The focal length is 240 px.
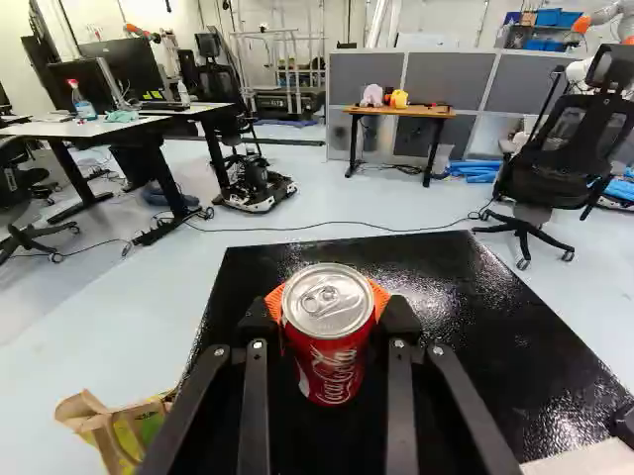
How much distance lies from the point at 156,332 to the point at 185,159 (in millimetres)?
2930

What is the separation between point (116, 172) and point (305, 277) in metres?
3.99

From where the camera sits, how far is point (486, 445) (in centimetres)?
8.0

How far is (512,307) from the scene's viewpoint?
320mm

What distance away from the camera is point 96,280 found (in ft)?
4.81

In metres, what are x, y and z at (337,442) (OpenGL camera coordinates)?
(0.009, -0.172, -0.206)

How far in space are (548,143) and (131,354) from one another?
8.196ft

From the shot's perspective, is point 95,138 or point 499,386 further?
point 95,138

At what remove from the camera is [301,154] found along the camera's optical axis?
345.0cm

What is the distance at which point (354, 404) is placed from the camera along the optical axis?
0.755 ft

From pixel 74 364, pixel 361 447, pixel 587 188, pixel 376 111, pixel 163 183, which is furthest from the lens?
pixel 376 111

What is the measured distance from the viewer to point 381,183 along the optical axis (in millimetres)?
2642

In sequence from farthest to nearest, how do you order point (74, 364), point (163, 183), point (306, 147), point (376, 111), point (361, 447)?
point (306, 147), point (376, 111), point (163, 183), point (74, 364), point (361, 447)

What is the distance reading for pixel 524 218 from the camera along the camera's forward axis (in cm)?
164.9

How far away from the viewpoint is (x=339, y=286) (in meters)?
0.15

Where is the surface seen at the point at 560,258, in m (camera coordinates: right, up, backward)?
(1.631, -0.076, -1.615)

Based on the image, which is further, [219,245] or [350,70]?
[350,70]

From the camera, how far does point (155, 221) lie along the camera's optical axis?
2.02 metres

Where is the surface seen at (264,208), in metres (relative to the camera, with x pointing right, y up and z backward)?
(-0.548, 0.348, -2.065)

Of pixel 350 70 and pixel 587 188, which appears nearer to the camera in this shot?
pixel 587 188

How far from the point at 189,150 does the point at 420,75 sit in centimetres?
333.3

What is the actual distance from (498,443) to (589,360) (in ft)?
1.00

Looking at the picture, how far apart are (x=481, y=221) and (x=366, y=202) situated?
100.7 centimetres
